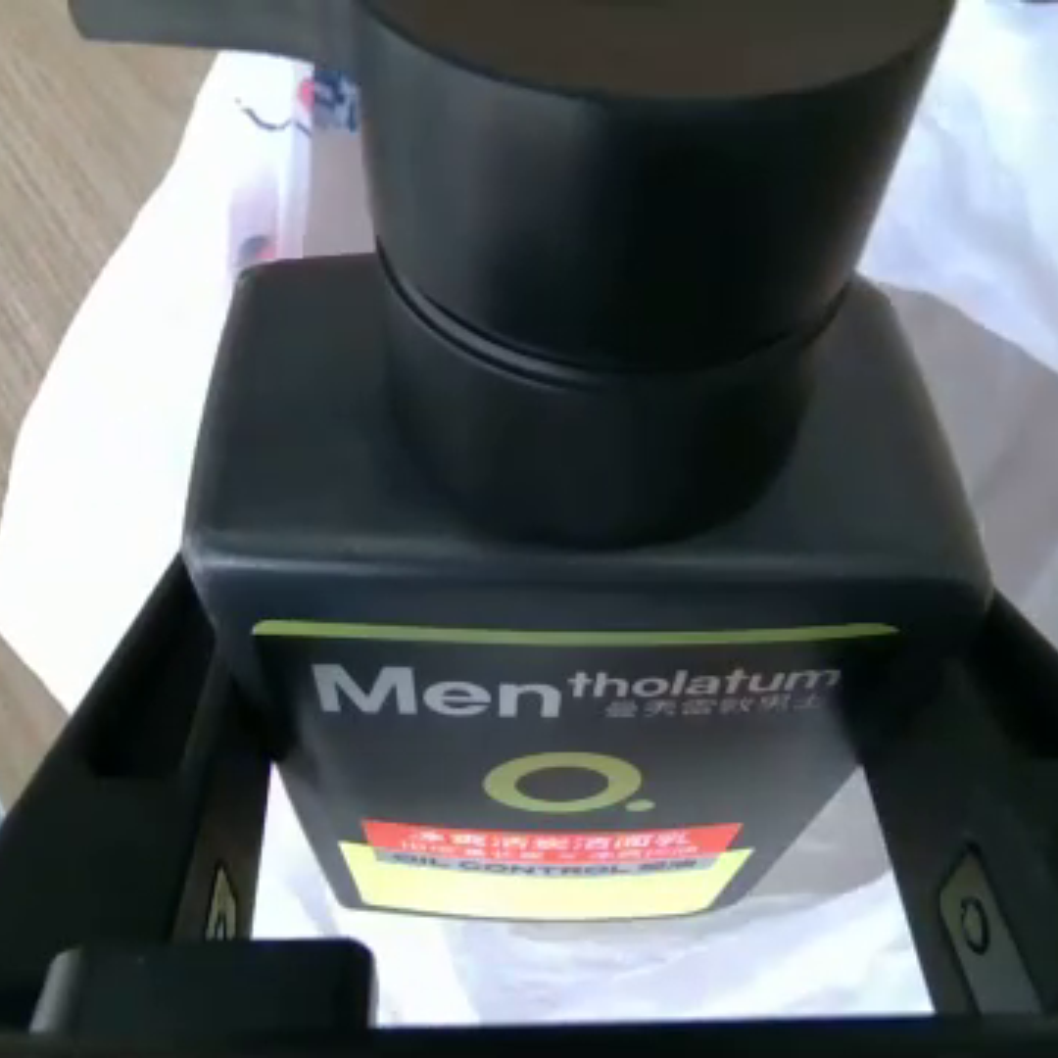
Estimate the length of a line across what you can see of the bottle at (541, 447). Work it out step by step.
Physical span ≈ 6.6 cm
Edges: (194, 472), (933, 419)
Span in the image = √((933 - 194)² + (472 - 419)²) = 741 px
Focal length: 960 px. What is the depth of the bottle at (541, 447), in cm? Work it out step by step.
Distance = focal length · physical span / span in the image = 960 · 6.6 / 741 = 8.6 cm
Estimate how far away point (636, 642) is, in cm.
8.3
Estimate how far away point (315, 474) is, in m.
0.081
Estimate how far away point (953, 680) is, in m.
0.090
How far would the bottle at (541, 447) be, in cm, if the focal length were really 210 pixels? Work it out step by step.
Distance = focal length · physical span / span in the image = 210 · 6.6 / 741 = 1.9 cm
